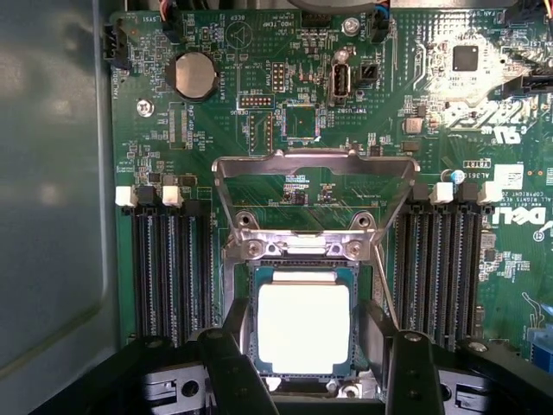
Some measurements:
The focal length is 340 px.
how far is the spot at pixel [495, 75] from the spot at pixel [145, 209] in real life
(in m)
0.166 m
distance from the spot at pixel [373, 135] to the spot at pixel [94, 82]? (in m)
0.127 m
Work out how far the spot at pixel [457, 332] is from the spot at pixel [155, 61]. (in m)
0.190 m
the depth at the spot at pixel [373, 135]? (in m)
0.155 m
What's the distance to the spot at pixel [155, 61] from the camera position? (in m)
0.155 m
